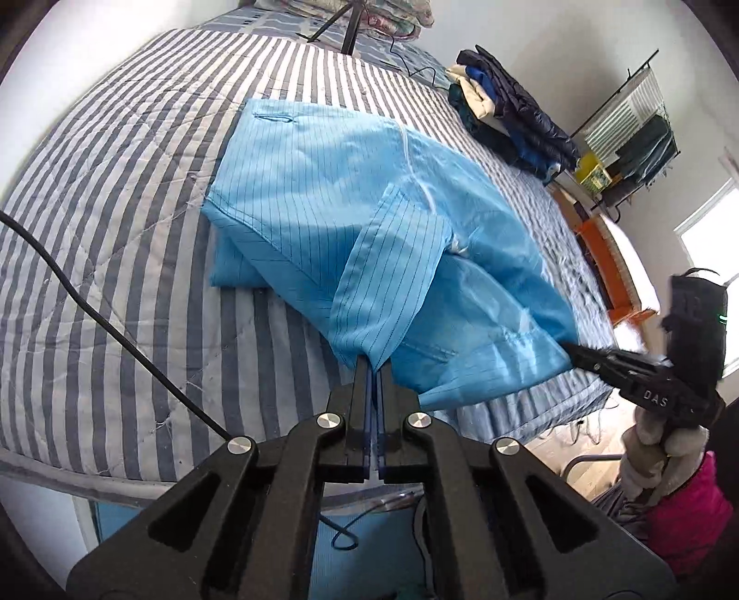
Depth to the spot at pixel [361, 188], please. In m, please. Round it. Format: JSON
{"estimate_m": 0.22}
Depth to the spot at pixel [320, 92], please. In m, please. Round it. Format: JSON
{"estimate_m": 0.36}
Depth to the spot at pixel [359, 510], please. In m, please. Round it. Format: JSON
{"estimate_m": 0.15}
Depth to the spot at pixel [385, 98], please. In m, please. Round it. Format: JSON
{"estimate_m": 0.45}
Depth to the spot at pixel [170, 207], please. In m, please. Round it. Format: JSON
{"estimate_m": 0.18}
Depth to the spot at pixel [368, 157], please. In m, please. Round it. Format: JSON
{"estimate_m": 0.25}
